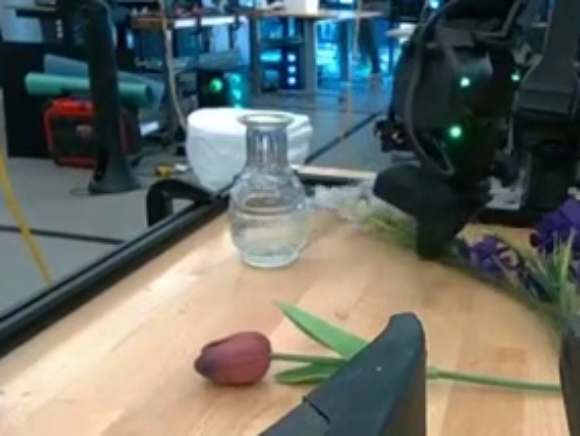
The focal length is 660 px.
the surface at x=477, y=375 z-depth (m): 0.423
estimated depth of the surface at x=465, y=347 (m): 0.460
larger camera distance the surface at x=570, y=19 or the surface at x=375, y=422: surface at x=570, y=19
the surface at x=375, y=422 to the surface at x=477, y=375 dist (m): 0.382
camera-to-surface at x=259, y=312 distance (m): 0.529
